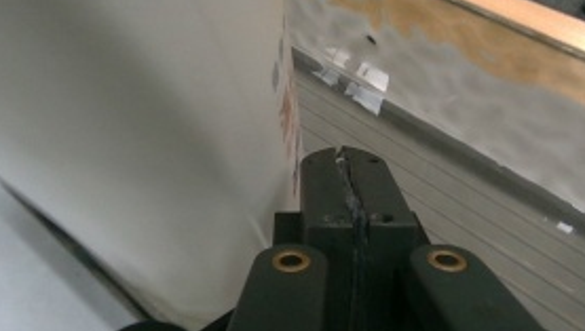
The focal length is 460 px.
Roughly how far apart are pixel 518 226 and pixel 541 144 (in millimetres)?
37

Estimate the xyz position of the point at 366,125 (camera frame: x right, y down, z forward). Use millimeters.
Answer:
(38, -21, 233)

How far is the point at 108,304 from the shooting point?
19.7cm

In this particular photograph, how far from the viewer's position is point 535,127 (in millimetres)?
187

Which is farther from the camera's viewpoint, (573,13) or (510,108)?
(573,13)

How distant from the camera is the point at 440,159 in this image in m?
0.22

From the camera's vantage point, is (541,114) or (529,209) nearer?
(541,114)

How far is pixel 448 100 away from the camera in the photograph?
21.1cm

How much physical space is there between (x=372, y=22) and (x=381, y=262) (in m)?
0.15

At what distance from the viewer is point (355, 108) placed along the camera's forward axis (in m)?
0.24

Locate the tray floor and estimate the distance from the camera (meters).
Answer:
(497, 213), 0.203 meters

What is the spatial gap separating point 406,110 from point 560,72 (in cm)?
8.3

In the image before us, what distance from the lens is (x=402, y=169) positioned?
0.718 ft

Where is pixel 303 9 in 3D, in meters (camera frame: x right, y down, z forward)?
(0.006, -0.081, 0.236)

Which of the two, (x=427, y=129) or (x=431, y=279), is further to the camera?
(x=427, y=129)

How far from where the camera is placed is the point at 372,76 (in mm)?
238

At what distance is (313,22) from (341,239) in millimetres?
179

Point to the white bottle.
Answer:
[83, 87]

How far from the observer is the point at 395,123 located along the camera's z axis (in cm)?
23.2
